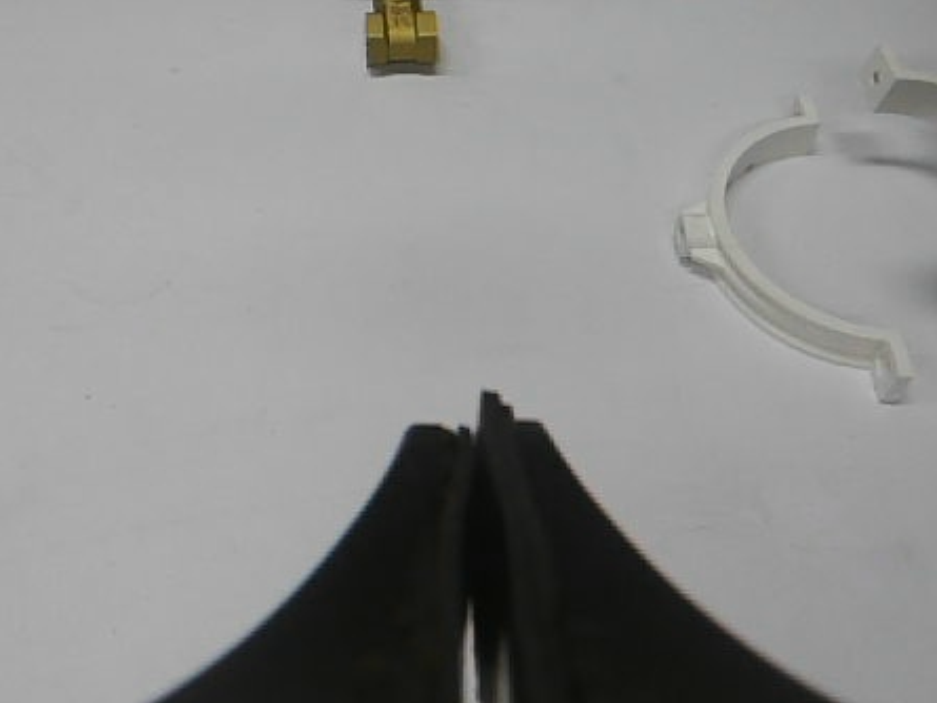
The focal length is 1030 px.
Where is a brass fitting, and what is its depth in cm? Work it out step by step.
Position in the image: (401, 28)
Edges: (373, 12), (430, 12)
Size in pixels = 430 − 373 = 57 px
Physical size ≈ 2.7 cm
Distance = focal length × physical size / size in pixels = 1030 × 2.7 / 57 = 48.8 cm
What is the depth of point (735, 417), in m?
0.387
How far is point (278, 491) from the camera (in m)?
0.359
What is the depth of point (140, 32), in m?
0.500
